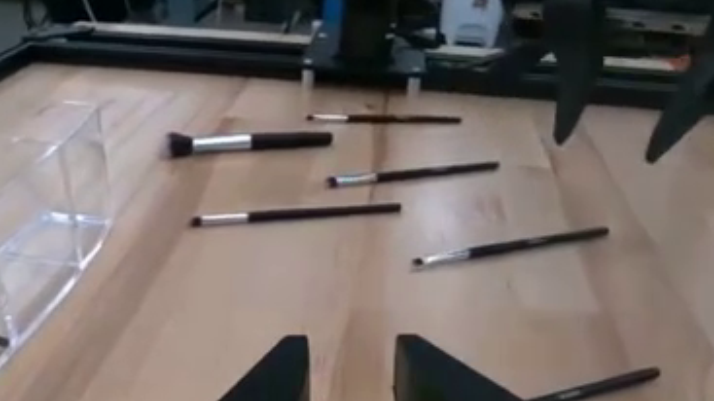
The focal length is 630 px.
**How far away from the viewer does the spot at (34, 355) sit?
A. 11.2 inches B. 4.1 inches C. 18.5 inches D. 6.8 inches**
A

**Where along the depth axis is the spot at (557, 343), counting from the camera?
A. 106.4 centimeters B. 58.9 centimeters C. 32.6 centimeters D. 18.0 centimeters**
C

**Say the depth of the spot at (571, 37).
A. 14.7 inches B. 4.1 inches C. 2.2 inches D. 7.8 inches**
A

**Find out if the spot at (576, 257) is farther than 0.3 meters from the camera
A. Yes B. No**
A

